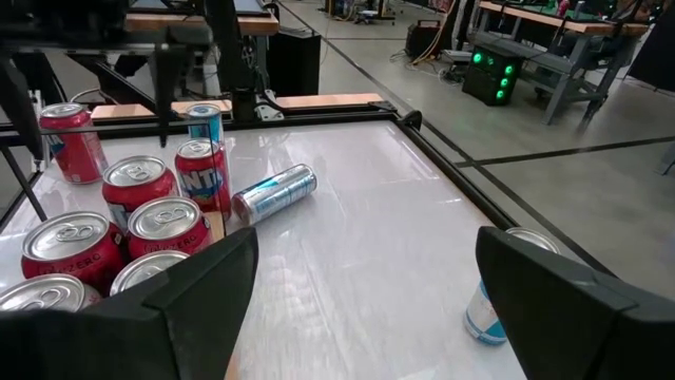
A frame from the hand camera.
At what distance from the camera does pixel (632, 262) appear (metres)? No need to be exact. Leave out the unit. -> 1.9
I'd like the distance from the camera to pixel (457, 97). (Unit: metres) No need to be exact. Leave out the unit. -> 3.8
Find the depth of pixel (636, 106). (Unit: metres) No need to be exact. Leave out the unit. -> 4.0
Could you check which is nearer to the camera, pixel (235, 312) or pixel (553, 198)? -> pixel (235, 312)
